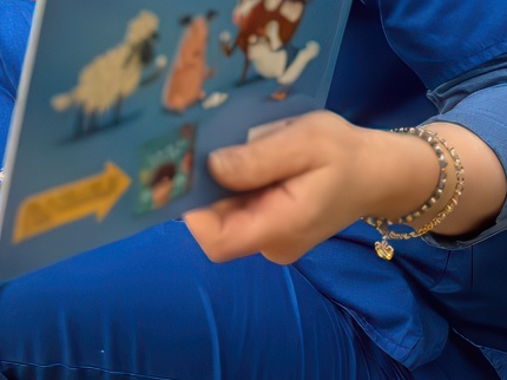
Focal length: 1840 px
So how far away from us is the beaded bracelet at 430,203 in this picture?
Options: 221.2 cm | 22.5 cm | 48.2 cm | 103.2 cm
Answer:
103.2 cm
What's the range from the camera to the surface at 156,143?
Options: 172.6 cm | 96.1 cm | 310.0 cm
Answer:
96.1 cm
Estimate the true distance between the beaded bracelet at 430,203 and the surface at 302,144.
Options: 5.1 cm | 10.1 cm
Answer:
10.1 cm
